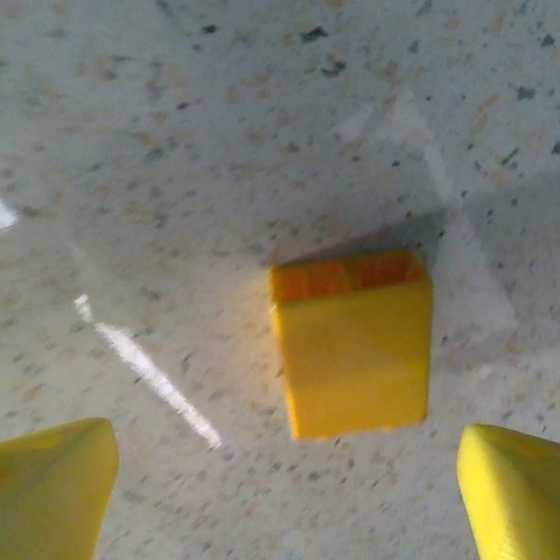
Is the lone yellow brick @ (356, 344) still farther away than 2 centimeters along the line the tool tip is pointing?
No.
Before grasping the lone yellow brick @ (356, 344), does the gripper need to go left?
No.
